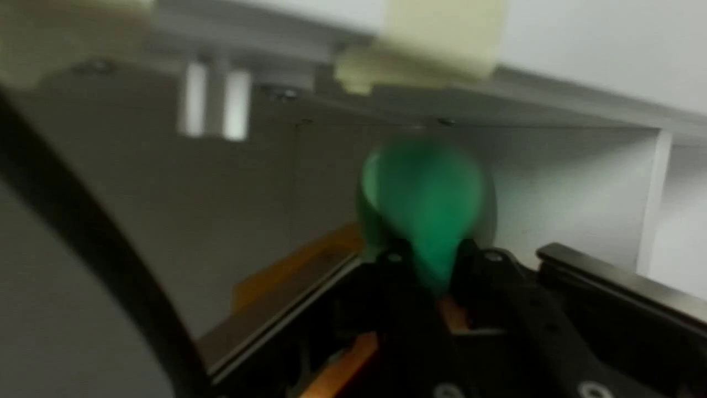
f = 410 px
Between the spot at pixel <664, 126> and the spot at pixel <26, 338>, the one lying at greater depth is the spot at pixel <26, 338>.
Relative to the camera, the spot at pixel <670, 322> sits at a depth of 97 millimetres.
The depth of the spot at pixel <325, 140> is 305 millimetres.
